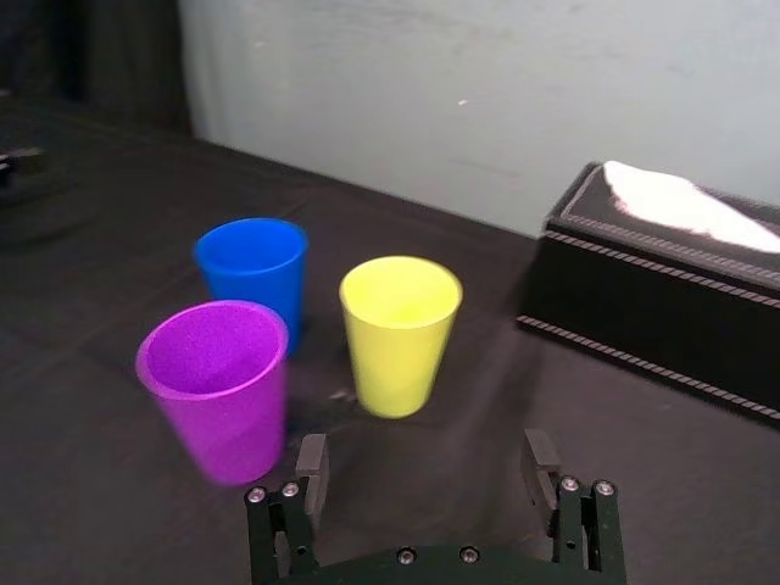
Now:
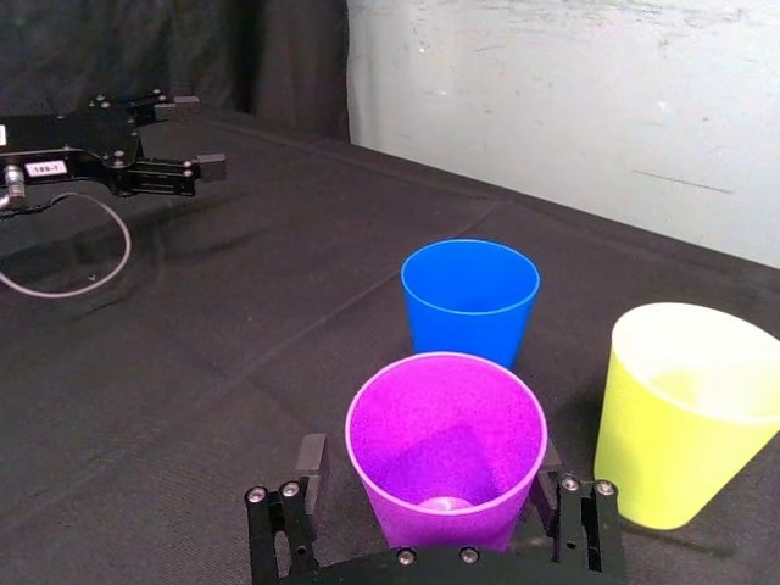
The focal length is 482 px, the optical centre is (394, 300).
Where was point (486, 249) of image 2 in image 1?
[271, 225]
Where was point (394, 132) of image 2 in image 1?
[239, 122]
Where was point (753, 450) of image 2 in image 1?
[427, 345]
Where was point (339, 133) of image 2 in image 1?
[180, 124]
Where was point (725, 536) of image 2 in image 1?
[441, 414]
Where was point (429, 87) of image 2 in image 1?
[268, 80]
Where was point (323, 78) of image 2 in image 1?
[159, 68]
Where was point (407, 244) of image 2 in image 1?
hidden
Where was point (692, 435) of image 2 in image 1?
[386, 339]
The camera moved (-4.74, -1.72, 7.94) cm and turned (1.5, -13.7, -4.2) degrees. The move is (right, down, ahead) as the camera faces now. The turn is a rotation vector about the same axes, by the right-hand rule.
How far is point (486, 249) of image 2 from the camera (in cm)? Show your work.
In image 1: (271, 225)
Lens distortion: small
Corrected for the turn = (271, 225) rotated by (-1.5, 13.7, 4.2) degrees = (394, 236)
Disparity in x = 394 - 486 = -92 px
Pixels from centre = 394 - 394 = 0 px
Depth = (focal length * move right - pixels from centre * move ahead) / disparity = (482 * (-4.74) - 0 * 7.94) / (-92) = (-2284.68 - 0) / (-92) = -2284.68 / (-92) = 24.8 cm
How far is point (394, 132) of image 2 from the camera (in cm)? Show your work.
In image 1: (239, 122)
Lens distortion: small
Corrected for the turn = (239, 122) rotated by (-1.5, 13.7, 4.2) degrees = (372, 137)
Disparity in x = 372 - 394 = -22 px
Pixels from centre = 372 - 394 = -22 px
Depth = (focal length * move right - pixels from centre * move ahead) / disparity = (482 * (-4.74) - (-22) * 7.94) / (-22) = (-2284.68 - (-174.68)) / (-22) = -2110 / (-22) = 95.9 cm
